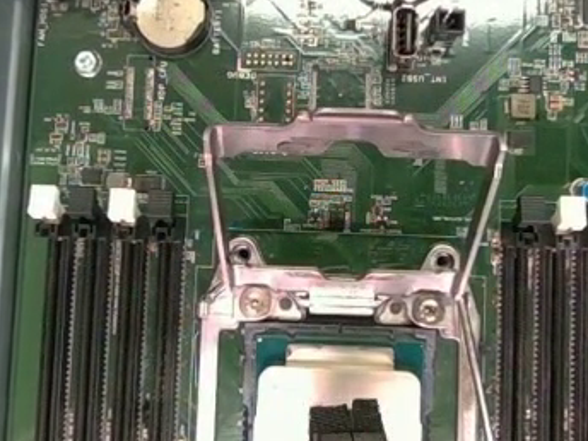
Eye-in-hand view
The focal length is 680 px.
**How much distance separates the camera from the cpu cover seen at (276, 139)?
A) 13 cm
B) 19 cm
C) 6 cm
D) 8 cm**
B) 19 cm

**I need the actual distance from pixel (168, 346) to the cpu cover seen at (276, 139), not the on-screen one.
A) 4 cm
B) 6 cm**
B) 6 cm

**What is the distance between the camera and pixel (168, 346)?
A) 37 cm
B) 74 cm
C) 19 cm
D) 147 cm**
C) 19 cm

